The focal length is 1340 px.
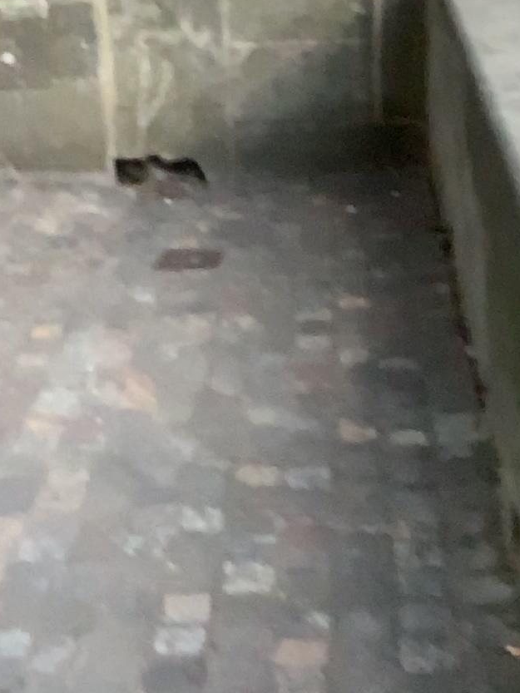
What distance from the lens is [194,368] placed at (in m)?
3.43

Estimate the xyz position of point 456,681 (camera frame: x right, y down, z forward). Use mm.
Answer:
(317, 544, 2245)

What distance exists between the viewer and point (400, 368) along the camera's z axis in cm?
340

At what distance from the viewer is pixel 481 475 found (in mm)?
2906

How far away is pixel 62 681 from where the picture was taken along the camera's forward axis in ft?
7.45

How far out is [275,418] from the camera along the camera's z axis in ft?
10.4

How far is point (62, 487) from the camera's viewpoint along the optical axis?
9.50 ft

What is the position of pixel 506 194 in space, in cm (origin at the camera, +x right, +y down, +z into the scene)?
(43, -27, 238)

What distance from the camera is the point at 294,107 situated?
4.94 m

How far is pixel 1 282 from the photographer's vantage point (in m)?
4.04

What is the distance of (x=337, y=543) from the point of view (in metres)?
2.65
